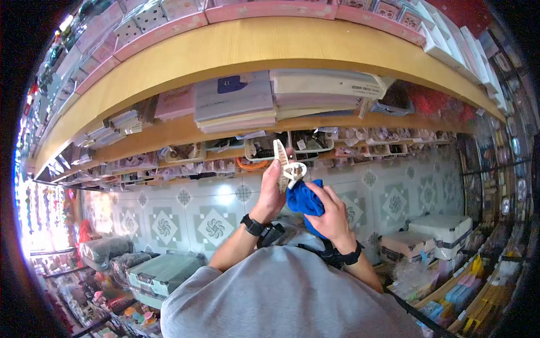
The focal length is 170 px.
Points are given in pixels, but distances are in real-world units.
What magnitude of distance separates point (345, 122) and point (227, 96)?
1.134ft

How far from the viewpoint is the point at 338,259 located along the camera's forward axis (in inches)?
14.76

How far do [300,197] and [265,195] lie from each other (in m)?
0.077

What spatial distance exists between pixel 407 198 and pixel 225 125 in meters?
1.725

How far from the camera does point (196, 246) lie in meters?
1.319

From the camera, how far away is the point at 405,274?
2.694 ft

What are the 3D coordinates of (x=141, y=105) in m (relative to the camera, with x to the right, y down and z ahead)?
(-0.420, -0.205, 0.361)

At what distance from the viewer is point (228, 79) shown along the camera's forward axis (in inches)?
15.07

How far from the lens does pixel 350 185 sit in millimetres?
1491

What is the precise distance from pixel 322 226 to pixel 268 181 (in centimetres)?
15.5

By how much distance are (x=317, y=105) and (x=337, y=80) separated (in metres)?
0.142

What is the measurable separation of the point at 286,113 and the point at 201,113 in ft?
0.732

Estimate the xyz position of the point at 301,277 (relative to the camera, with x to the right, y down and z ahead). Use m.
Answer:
(0.035, 0.192, 0.281)

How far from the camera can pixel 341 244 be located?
355 millimetres

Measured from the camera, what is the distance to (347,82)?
0.946 ft

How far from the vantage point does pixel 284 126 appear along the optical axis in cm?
47.5

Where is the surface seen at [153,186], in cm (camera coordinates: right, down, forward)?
(-118.7, 11.5, 127.9)

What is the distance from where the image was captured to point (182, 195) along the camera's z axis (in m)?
1.358
